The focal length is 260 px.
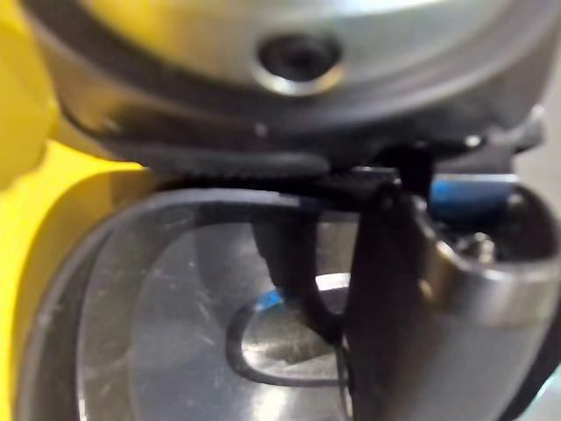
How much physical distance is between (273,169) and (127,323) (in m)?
0.07

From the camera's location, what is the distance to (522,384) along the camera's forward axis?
0.13 metres

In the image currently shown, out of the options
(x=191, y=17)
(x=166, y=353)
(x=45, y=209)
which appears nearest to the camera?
(x=191, y=17)

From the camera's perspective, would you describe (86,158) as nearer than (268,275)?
Yes

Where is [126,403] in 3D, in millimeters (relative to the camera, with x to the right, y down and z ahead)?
(-57, 62, 91)

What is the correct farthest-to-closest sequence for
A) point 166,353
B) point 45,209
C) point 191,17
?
point 166,353 → point 45,209 → point 191,17

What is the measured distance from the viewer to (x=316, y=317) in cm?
10.2

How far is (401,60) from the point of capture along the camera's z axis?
0.149 ft

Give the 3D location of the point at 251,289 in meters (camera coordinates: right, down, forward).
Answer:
(-0.015, 0.024, 0.098)

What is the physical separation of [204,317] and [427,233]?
0.08 meters

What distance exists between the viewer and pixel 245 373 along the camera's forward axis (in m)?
0.10

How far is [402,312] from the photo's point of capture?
5.2cm

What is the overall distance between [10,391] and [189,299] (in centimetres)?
5.1

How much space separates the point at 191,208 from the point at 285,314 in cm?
5.3

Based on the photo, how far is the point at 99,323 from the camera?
0.08 m

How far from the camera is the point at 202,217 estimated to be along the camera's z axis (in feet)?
0.28

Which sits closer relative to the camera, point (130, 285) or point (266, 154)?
point (266, 154)

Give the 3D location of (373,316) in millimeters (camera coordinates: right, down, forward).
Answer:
(19, 21, 61)

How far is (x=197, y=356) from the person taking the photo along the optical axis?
0.326 ft

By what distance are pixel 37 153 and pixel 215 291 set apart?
65 mm

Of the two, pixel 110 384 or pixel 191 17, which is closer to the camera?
pixel 191 17

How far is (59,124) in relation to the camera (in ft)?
0.22

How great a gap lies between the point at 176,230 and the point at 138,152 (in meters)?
0.03
